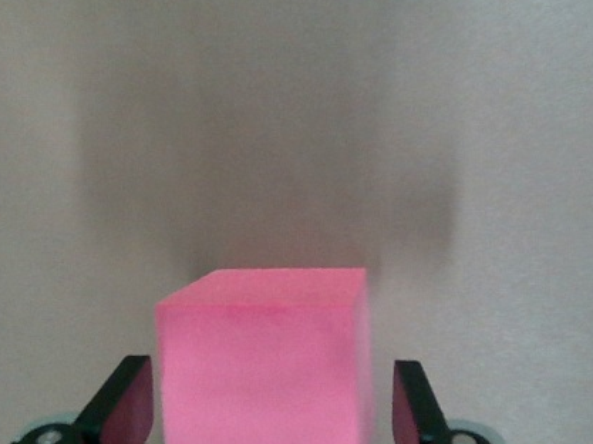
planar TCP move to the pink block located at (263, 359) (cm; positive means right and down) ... (-0.2, -1.3)
